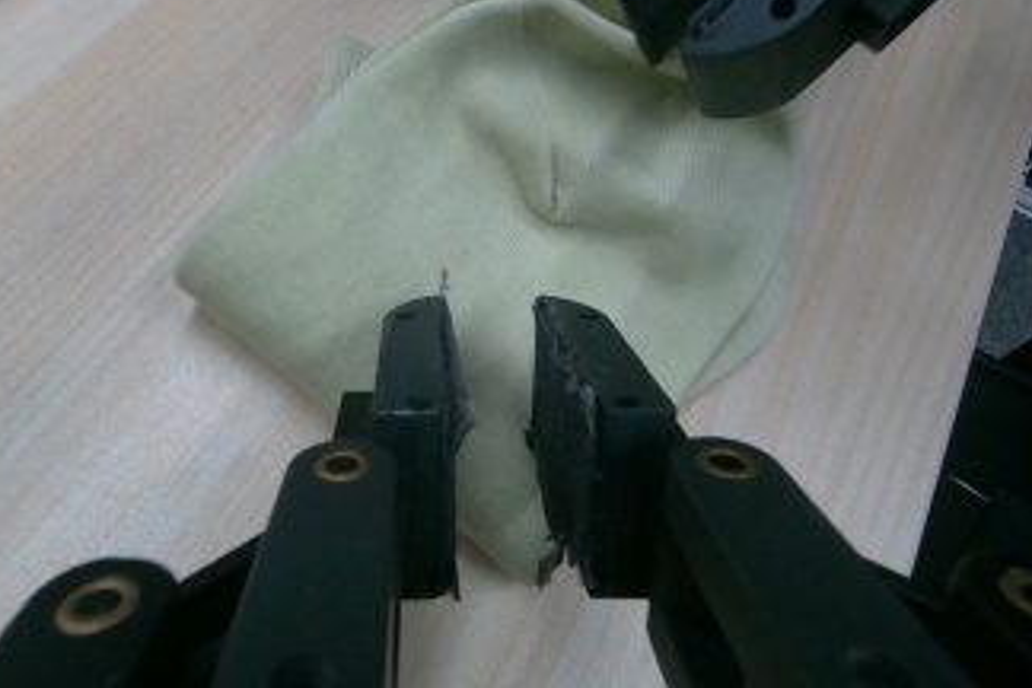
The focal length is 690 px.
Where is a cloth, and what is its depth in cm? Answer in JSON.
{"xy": [508, 167], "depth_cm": 12.5}
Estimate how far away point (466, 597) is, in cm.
11.0
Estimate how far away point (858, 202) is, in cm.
15.9
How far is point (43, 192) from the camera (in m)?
0.13
